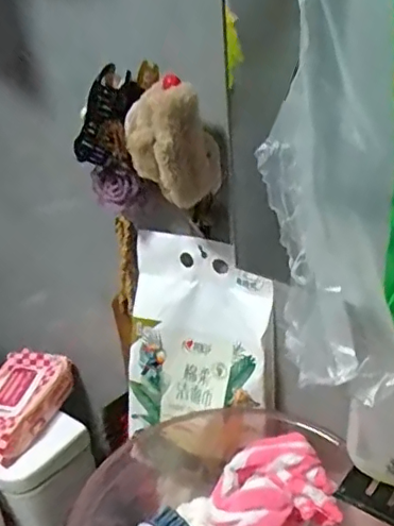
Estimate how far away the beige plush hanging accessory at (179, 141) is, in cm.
59.4
